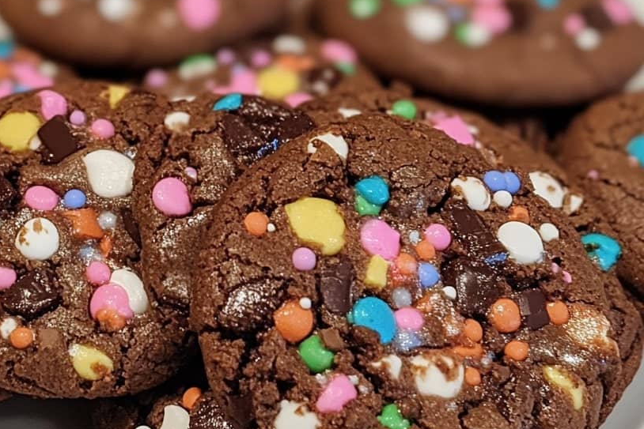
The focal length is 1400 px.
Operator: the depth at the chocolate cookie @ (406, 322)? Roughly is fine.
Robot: 246 millimetres
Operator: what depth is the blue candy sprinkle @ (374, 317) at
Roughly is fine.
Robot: 244 millimetres
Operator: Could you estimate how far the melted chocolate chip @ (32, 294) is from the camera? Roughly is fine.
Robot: 255 millimetres
